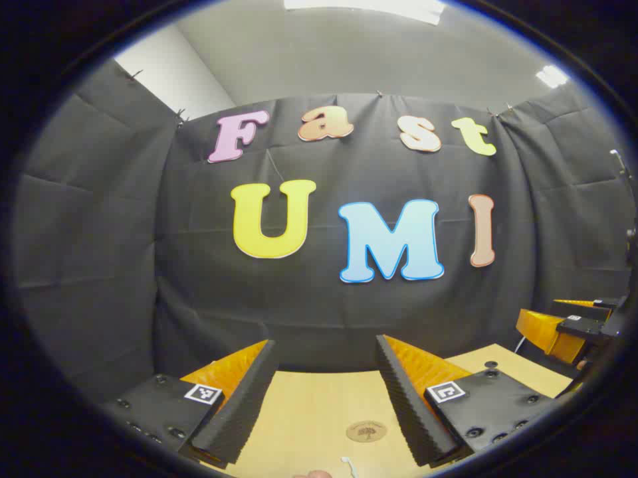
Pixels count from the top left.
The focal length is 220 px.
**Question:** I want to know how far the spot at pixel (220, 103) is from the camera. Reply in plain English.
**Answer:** The estimated depth of the spot at pixel (220, 103) from the camera is 110.2 centimeters.

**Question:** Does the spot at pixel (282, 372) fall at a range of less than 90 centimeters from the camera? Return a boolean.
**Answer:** True

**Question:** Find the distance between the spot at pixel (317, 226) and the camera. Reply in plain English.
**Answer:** The z-distance from the camera to the spot at pixel (317, 226) is 66.9 centimeters.

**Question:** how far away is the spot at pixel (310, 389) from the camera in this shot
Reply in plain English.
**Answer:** The range from the camera to the spot at pixel (310, 389) is 50.2 centimeters.

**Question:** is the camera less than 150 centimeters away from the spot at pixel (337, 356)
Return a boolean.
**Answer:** True

